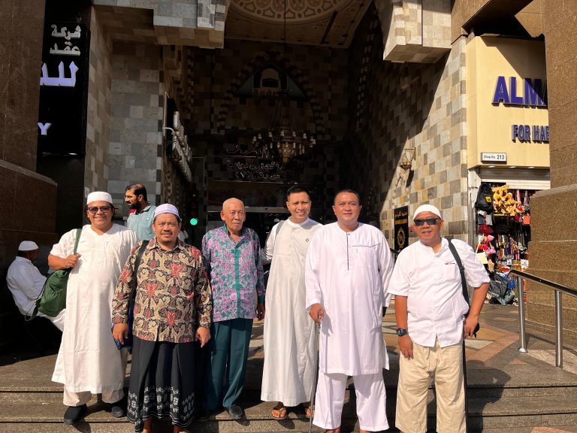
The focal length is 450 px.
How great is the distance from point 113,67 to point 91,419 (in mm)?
7780

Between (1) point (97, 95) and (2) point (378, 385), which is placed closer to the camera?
(2) point (378, 385)

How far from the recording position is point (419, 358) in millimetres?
2988

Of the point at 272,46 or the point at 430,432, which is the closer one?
the point at 430,432

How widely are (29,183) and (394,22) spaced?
7.32m

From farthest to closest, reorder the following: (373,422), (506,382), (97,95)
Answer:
(97,95) > (506,382) > (373,422)

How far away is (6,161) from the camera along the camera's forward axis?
15.8 feet

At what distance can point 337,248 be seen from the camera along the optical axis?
127 inches

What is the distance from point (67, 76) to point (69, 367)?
231 inches

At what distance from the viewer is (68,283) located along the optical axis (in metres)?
3.31

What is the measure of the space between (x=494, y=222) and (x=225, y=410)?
7.27m

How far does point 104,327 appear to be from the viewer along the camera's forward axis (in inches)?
128

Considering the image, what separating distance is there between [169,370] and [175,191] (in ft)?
31.2

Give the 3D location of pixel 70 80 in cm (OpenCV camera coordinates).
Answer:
(-358, -222, 745)

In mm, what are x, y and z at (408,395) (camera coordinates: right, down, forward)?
(791, 1178, 3002)

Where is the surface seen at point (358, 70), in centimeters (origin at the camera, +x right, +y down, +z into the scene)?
(233, -485, 1511)

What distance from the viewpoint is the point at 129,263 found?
3096 mm

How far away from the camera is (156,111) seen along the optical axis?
937cm

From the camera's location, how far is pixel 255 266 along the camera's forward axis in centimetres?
355

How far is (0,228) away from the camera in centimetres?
457

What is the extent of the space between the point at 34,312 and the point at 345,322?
3.15 meters

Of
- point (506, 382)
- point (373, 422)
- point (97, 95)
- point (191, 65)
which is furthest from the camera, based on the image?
point (191, 65)

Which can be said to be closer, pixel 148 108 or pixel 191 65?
pixel 148 108
